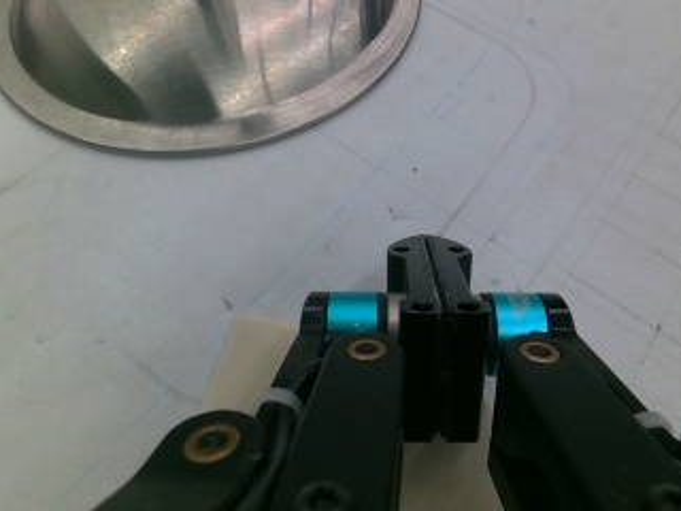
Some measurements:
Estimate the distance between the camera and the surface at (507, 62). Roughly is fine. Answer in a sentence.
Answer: The estimated depth of the surface at (507, 62) from the camera is 148 millimeters.
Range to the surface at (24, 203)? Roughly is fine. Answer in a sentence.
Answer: The range from the camera to the surface at (24, 203) is 132 millimeters.
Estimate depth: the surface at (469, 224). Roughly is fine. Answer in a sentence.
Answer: From where the picture was taken, the surface at (469, 224) is about 120 millimeters away.
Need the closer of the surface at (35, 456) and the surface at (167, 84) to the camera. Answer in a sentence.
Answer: Looking at the surface at (35, 456) and the surface at (167, 84), what sits nearer the lens is the surface at (35, 456).
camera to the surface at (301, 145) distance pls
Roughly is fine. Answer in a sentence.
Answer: In camera coordinates, the surface at (301, 145) has a depth of 136 millimeters.
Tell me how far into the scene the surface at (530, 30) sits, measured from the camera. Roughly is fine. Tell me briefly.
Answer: The surface at (530, 30) is at a depth of 155 millimeters.
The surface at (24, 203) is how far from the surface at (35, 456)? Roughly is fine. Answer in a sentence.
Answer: The estimated distance from the surface at (24, 203) to the surface at (35, 456) is 67 millimeters.
